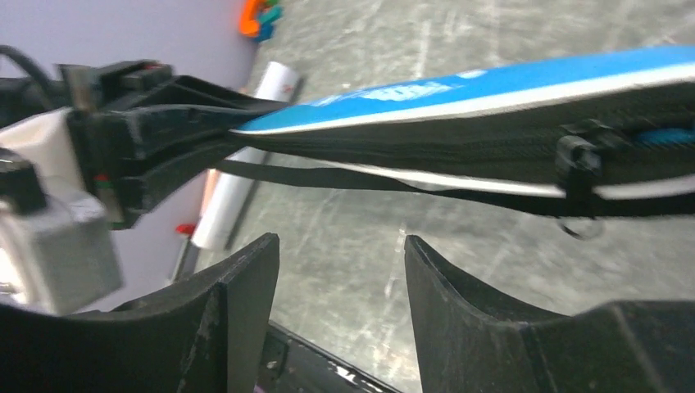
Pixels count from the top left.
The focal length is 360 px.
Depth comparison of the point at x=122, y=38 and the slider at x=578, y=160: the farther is the point at x=122, y=38.
